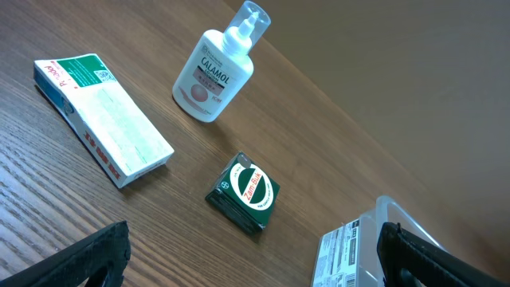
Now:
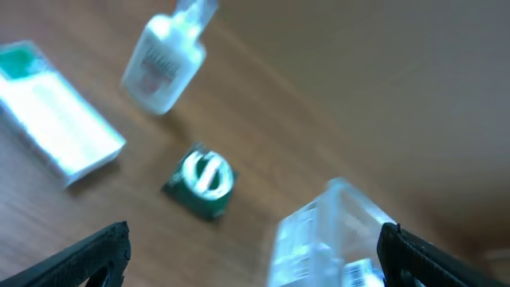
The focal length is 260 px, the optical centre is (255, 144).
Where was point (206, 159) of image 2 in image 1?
[252, 169]
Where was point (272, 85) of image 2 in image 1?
[311, 99]
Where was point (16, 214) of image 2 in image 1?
[77, 212]
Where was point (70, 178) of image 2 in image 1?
[127, 178]
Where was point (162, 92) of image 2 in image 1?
[210, 101]
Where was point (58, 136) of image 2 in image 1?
[118, 139]
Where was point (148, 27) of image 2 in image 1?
[203, 38]
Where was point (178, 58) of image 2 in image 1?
[229, 69]
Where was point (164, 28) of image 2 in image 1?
[218, 40]
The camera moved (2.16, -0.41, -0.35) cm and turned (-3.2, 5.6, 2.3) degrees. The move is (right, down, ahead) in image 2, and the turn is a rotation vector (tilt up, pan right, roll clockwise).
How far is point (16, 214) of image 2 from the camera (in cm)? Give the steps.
In image 1: (77, 212)
Lens distortion: small
Without the rotation = (77, 212) rotated by (3.2, -5.6, -2.3) degrees = (43, 209)
Disparity in x = 43 - 16 = 27 px
Pixels from centre = 43 - 255 = -212 px
Depth = (focal length · move right - pixels from centre · move ahead) / disparity = (260 · 2.16 - (-212) · (-0.35)) / 27 = (561.6 - 74.2) / 27 = 487.4 / 27 = 18.1 cm
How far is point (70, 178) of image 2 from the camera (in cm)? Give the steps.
In image 1: (127, 178)
Lens distortion: small
Without the rotation = (127, 178) rotated by (3.2, -5.6, -2.3) degrees = (96, 171)
Disparity in x = 96 - 70 = 26 px
Pixels from centre = 96 - 255 = -159 px
Depth = (focal length · move right - pixels from centre · move ahead) / disparity = (260 · 2.16 - (-159) · (-0.35)) / 26 = (561.6 - 55.65) / 26 = 505.95 / 26 = 19.5 cm
